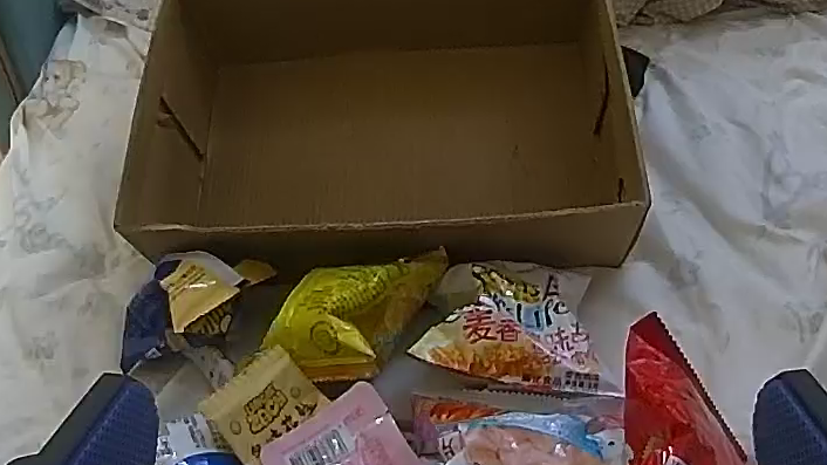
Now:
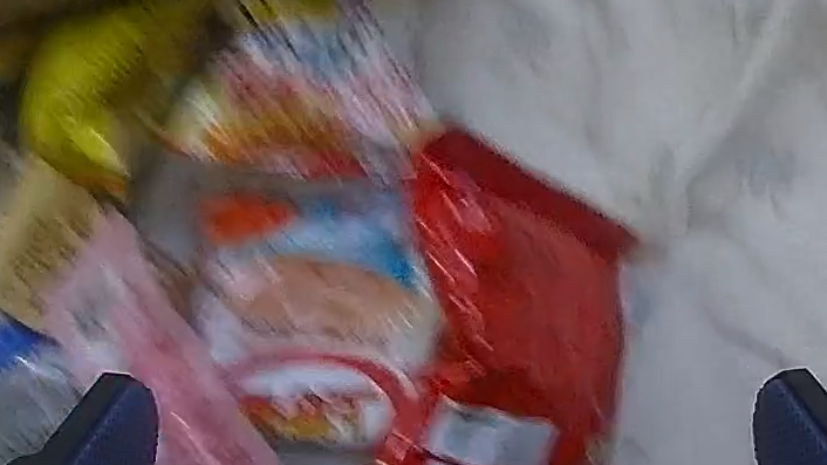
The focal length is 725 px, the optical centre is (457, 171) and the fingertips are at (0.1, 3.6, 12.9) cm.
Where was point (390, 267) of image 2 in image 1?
[583, 441]
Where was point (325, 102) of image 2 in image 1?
[536, 341]
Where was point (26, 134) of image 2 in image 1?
[275, 326]
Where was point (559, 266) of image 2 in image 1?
[716, 431]
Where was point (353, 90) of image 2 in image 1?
[554, 340]
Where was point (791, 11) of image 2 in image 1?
out of view
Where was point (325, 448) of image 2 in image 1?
out of view
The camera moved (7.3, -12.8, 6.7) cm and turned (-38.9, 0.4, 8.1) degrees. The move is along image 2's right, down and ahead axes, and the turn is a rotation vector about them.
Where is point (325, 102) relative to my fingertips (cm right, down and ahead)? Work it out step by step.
Same point in image 1: (536, 341)
Lens distortion: small
With the camera's turn undone = (536, 341) rotated by (38.9, -0.4, -8.1) degrees = (524, -191)
Parallax in y = -191 - 102 = -293 px
Pixels from centre = -191 - 171 = -362 px
Depth = (focal length * move down - pixels from centre * move ahead) / parallax = (725 * (-12.8) - (-362) * 6.7) / (-293) = (-9280 - (-2425.4)) / (-293) = -6854.6 / (-293) = 23.4 cm
Right of the camera = (x - centre x) * depth / focal length = (325 - 457) * 23.4 / 725 = -4.3 cm
Down from the camera = (y - centre y) * depth / focal length = (102 - 171) * 23.4 / 725 = -2.2 cm
Offset = (right, down, depth) - fingertips = (-4.3, -2.2, 23.4) - (0.1, 3.6, 12.9) = (-4.4, -5.8, 10.5) cm
Between the fingers? no
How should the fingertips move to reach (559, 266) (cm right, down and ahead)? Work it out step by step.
Same point in image 1: (716, 431)
Lens distortion: significant, but it mostly cancels in the depth
With the camera's turn undone = (716, 431) rotated by (38.9, -0.4, -8.1) degrees = (712, -120)
Parallax in y = -120 - 266 = -386 px
Pixels from centre = -120 - 171 = -291 px
Depth = (focal length * move down - pixels from centre * move ahead) / parallax = (725 * (-12.8) - (-291) * 6.7) / (-386) = (-9280 - (-1949.7)) / (-386) = -7330.3 / (-386) = 19.0 cm
Right of the camera = (x - centre x) * depth / focal length = (559 - 457) * 19.0 / 725 = 2.7 cm
Down from the camera = (y - centre y) * depth / focal length = (266 - 171) * 19.0 / 725 = 2.5 cm
Offset = (right, down, depth) - fingertips = (2.7, 2.5, 19.0) - (0.1, 3.6, 12.9) = (2.6, -1.1, 6.1) cm
Between the fingers? no
